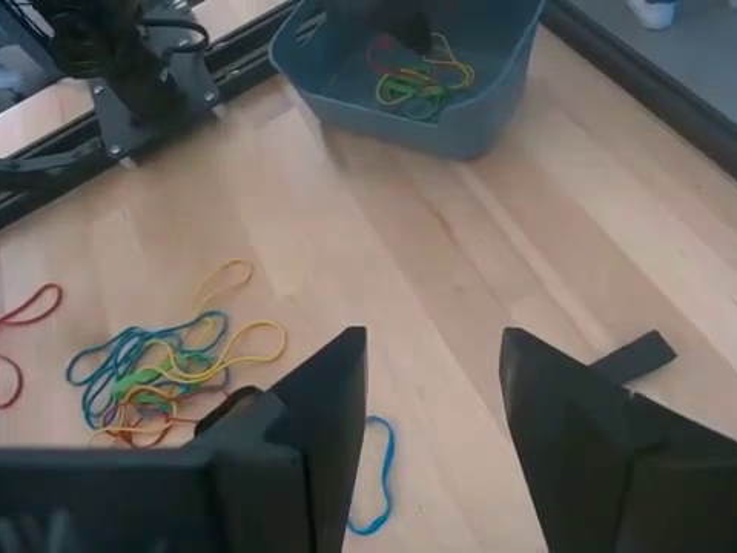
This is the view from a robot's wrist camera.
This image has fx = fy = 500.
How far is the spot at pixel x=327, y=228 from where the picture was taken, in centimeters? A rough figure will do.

42 centimeters or so.

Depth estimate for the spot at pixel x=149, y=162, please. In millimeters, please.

I'd say 512 millimeters.

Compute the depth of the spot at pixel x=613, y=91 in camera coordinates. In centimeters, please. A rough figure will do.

41 centimeters or so.

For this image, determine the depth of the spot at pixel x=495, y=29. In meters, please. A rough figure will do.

0.43 meters or so.

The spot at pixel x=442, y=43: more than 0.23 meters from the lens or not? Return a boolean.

True

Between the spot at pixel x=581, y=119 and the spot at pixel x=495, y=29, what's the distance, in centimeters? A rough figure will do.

My estimate is 11 centimeters.

